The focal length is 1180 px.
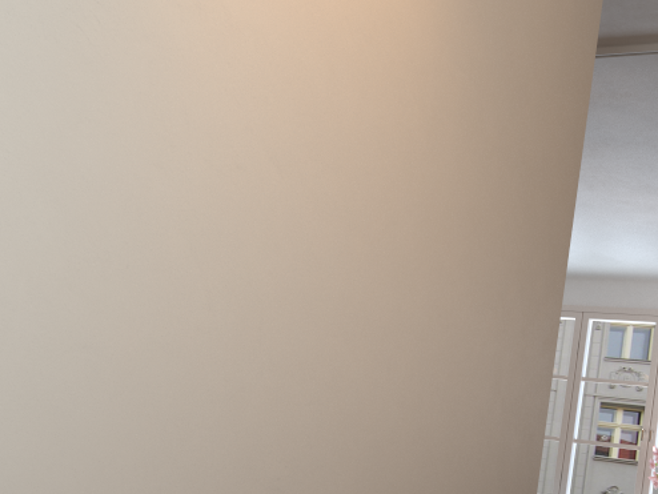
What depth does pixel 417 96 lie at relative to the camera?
2.95 meters

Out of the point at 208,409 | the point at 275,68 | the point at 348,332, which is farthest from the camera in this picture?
the point at 348,332

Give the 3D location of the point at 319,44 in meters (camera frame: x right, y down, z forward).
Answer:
(-0.02, -0.42, 2.56)

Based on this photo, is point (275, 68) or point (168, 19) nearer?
point (168, 19)

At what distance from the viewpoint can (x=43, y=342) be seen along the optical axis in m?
1.87

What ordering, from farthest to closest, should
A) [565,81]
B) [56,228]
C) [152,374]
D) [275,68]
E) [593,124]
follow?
[593,124] → [565,81] → [275,68] → [152,374] → [56,228]

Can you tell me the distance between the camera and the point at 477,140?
3258 millimetres

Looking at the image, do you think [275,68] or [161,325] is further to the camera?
[275,68]

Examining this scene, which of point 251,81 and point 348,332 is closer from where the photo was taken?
point 251,81

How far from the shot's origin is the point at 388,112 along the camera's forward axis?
2826 millimetres

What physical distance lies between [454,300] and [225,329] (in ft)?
3.39

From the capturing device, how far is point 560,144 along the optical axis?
3792 mm

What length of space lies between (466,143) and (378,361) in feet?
2.32

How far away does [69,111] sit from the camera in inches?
75.5

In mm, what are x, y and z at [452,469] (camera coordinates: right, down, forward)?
(339, 608, 3195)

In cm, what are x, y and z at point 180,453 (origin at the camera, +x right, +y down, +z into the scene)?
(-28, 38, 217)

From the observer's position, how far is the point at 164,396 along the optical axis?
2.13m

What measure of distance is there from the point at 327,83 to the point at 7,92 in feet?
3.04

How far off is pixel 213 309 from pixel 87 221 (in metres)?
0.38

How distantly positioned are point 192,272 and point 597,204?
239 inches

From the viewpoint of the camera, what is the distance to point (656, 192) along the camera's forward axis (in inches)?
293

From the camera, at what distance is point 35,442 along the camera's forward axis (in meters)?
1.85

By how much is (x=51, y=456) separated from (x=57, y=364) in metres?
0.15
